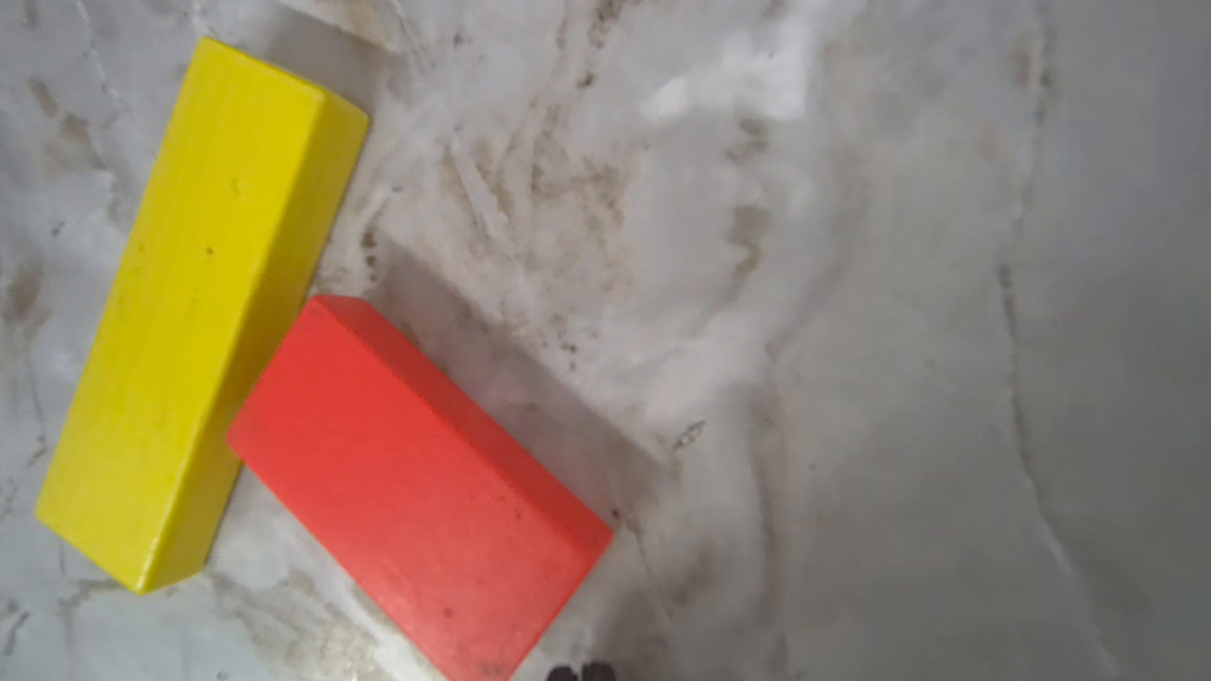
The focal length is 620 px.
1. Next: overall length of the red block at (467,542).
about 5.9 cm
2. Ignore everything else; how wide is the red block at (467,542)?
about 3.2 cm
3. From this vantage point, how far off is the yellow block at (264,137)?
about 10.5 cm
